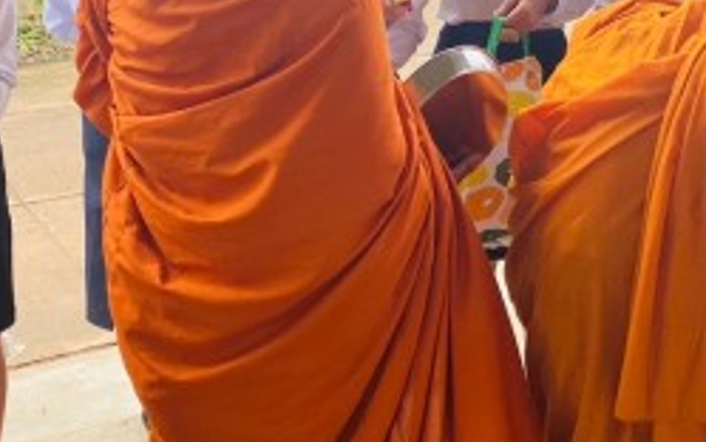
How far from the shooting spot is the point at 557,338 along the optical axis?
1979mm

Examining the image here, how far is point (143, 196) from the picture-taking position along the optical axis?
1.89 m

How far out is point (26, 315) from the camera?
409 centimetres

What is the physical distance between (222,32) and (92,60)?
465 millimetres

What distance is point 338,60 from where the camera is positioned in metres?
1.74

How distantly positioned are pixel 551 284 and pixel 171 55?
0.67 metres

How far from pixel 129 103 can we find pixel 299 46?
31cm

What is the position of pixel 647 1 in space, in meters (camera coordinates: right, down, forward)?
(0.49, -0.36, 2.06)

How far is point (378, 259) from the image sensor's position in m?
1.81

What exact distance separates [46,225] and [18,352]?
1.30 metres

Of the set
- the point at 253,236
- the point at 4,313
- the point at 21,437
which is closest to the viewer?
the point at 253,236

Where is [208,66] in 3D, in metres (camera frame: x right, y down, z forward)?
(-0.20, -0.21, 1.77)

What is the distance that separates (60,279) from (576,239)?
2.82m

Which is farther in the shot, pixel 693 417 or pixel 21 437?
pixel 21 437

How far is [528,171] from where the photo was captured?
204cm

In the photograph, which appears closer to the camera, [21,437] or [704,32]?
[704,32]

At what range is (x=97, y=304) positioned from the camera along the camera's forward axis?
317 centimetres

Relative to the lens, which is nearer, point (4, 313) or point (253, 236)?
point (253, 236)

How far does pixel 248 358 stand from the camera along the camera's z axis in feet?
5.99

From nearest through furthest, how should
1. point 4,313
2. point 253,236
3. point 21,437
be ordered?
point 253,236 < point 4,313 < point 21,437

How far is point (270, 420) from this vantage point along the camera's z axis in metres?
1.87

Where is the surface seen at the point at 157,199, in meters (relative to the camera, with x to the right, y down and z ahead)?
(-0.28, -0.03, 1.86)
